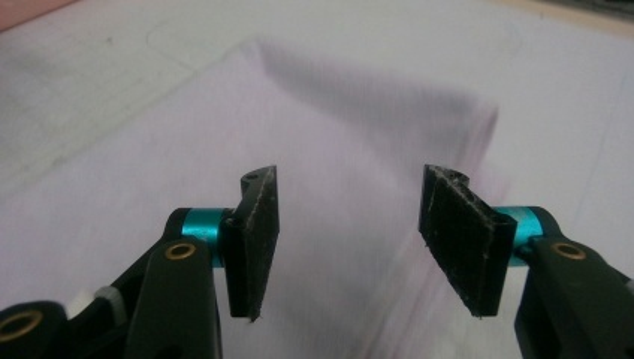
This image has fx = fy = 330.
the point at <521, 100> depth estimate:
0.21 meters
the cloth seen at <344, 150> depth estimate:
0.20 meters
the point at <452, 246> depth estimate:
0.08 meters
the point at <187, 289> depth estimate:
0.06 meters
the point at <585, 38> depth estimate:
0.26 meters
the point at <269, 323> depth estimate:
0.14 meters
